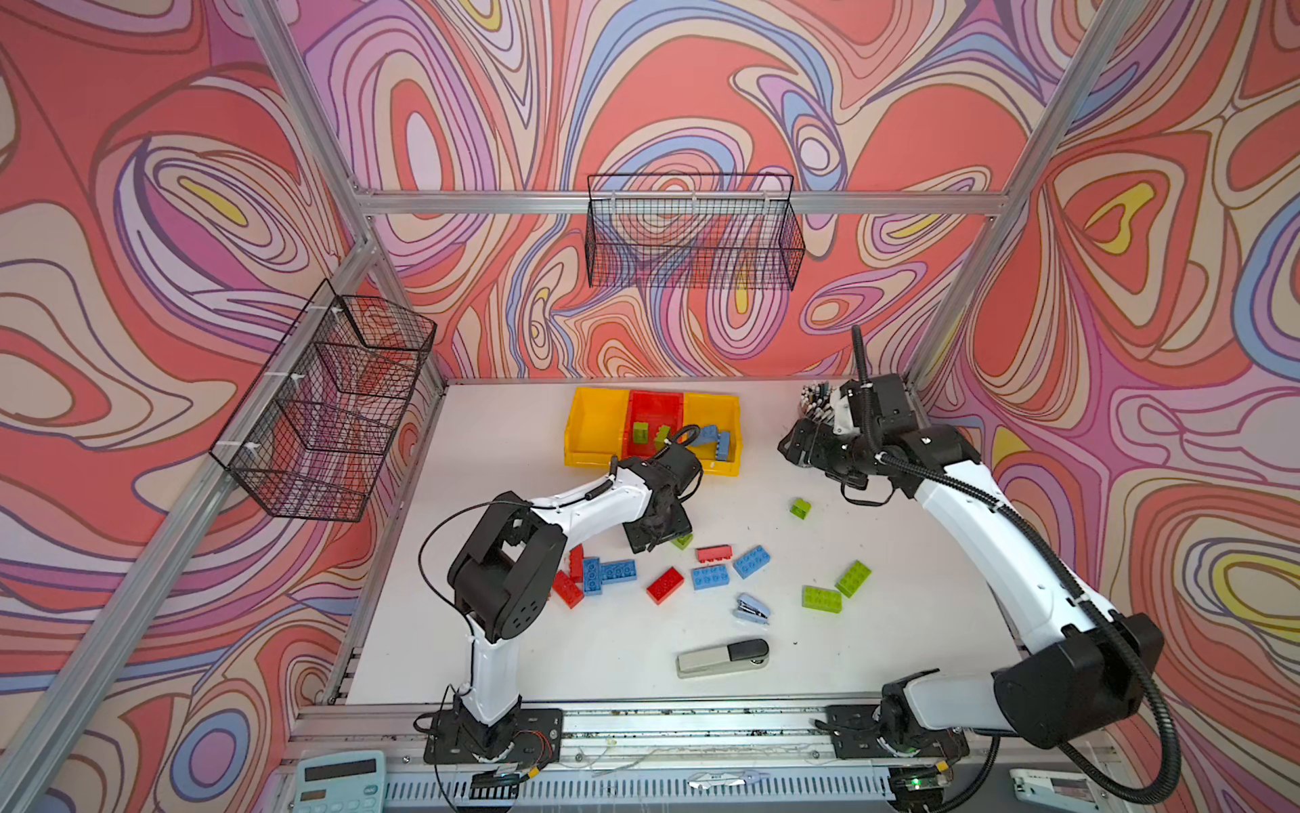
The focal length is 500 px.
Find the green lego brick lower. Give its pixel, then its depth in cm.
(827, 601), 86.8 cm
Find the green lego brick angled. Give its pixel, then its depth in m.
(856, 575), 0.896 m
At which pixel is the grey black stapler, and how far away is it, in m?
(751, 653), 0.780 m
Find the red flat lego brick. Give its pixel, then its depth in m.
(709, 553), 0.941 m
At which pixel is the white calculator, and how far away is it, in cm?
(326, 781), 69.0 cm
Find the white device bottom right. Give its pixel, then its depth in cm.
(1041, 788), 68.3 cm
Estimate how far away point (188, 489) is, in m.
0.596
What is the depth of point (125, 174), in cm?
53.2
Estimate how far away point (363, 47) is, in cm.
76.3
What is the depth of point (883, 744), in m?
0.731
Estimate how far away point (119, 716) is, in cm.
51.3
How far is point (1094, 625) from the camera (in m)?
0.410
